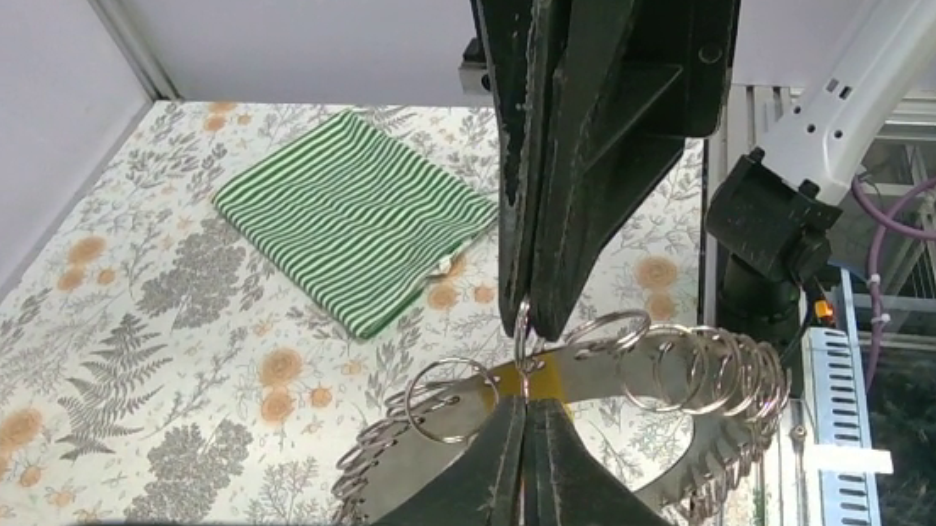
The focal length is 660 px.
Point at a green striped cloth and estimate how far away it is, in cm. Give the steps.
Pixel: (356, 219)
Endpoints: (290, 278), (411, 147)
Span in pixels = √((411 - 290)² + (278 - 147)²) = 178 px
Physical span ≈ 19.5 cm
Depth = focal length × physical span / span in pixels = 660 × 19.5 / 178 = 72.3 cm
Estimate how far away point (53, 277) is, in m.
0.69
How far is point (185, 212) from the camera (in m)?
0.73
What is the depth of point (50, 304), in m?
0.67
